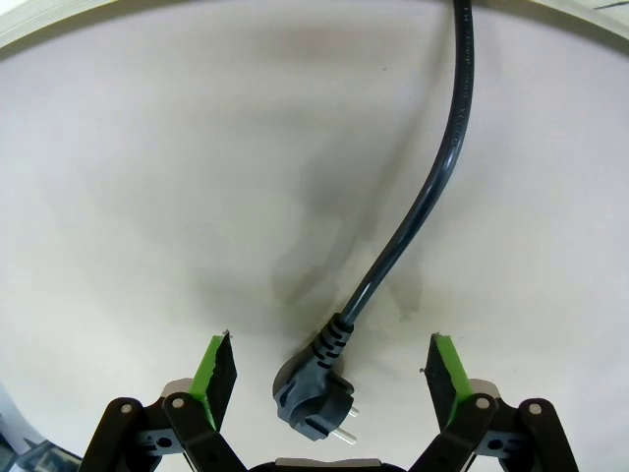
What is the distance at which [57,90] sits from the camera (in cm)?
13.2

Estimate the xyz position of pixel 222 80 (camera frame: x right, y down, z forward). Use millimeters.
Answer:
(-36, -64, 125)

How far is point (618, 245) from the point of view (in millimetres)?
129

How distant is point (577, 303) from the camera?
145 mm

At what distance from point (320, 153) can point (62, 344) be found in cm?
22.9

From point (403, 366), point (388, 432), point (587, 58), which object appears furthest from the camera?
point (388, 432)

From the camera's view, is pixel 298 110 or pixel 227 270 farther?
pixel 227 270

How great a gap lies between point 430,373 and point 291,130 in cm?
10.7

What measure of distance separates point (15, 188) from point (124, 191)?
9.3 centimetres

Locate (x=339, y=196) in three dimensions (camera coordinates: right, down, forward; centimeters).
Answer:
(1.0, -1.9, 13.9)

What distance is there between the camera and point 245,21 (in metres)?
0.114

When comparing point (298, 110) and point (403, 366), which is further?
point (403, 366)

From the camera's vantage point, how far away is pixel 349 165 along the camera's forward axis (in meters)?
0.134

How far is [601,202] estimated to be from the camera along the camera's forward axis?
12.3 cm

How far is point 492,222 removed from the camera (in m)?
0.135

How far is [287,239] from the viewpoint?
0.492 ft

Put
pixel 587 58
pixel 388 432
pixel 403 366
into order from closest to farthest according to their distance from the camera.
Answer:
pixel 587 58, pixel 403 366, pixel 388 432

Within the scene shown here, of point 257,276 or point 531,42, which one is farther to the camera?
point 257,276

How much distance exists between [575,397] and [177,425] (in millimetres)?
231

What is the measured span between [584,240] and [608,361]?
98 millimetres

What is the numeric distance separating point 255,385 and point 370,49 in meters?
0.178

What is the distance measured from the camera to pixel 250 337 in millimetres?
175

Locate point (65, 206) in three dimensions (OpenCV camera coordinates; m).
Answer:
(-0.135, -0.021, 0.158)
